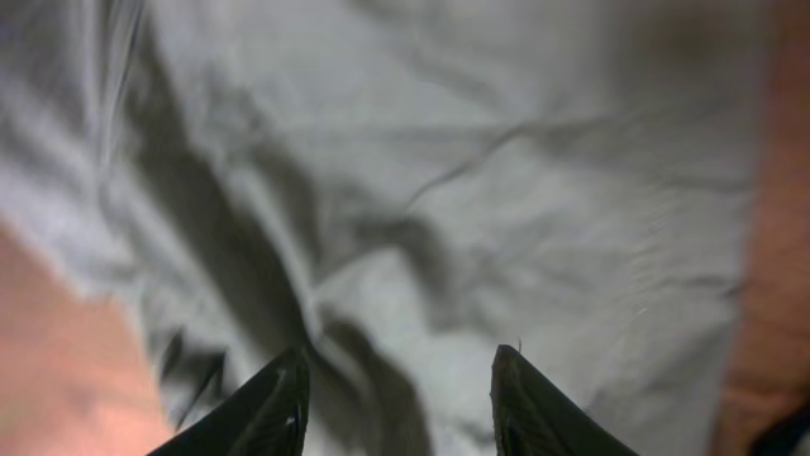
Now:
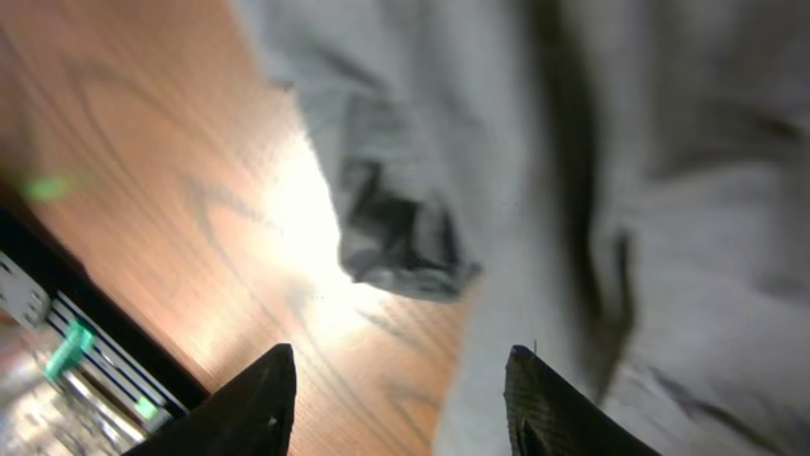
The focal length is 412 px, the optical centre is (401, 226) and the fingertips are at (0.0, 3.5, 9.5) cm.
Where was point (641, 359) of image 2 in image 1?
[441, 413]
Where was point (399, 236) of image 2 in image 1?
[209, 381]
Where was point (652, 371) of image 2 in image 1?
[456, 421]
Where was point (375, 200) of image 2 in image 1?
[183, 358]
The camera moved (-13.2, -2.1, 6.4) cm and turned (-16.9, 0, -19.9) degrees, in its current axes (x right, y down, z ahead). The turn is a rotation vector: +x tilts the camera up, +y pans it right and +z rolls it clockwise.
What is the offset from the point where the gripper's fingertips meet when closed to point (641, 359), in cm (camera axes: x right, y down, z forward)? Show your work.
Same point in image 1: (441, 413)
Lens distortion: small
Without the rotation = (441, 413) rotated by (16.9, 0, 19.9) degrees = (397, 285)
Disparity in x = 397 - 641 = -244 px
Pixels from centre = 397 - 401 = -4 px
Depth = (focal length * move right - pixels from centre * move ahead) / disparity = (412 * (-13.2) - (-4) * 6.4) / (-244) = (-5438.4 - (-25.6)) / (-244) = -5412.8 / (-244) = 22.2 cm
Right of the camera ≈ 13.1 cm
Down from the camera ≈ 7.2 cm
Offset = (right, down, depth) - fingertips = (13.1, 7.2, 22.2) - (0.0, 3.5, 9.5) = (13.1, 3.7, 12.7) cm
Would the fingertips close on that exact spot? no
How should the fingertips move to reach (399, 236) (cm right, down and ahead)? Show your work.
Same point in image 1: (209, 381)
Lens distortion: small
Without the rotation = (209, 381) rotated by (16.9, 0, 19.9) degrees = (197, 185)
Disparity in x = 197 - 399 = -202 px
Pixels from centre = 197 - 401 = -204 px
Depth = (focal length * move right - pixels from centre * move ahead) / disparity = (412 * (-13.2) - (-204) * 6.4) / (-202) = (-5438.4 - (-1305.6)) / (-202) = -4132.8 / (-202) = 20.5 cm
Right of the camera = (x - centre x) * depth / focal length = (399 - 401) * 20.5 / 412 = -0.1 cm
Down from the camera = (y - centre y) * depth / focal length = (236 - 226) * 20.5 / 412 = 0.5 cm
Offset = (right, down, depth) - fingertips = (-0.1, 0.5, 20.5) - (0.0, 3.5, 9.5) = (-0.1, -3.0, 11.0) cm
Would the fingertips close on that exact spot? no
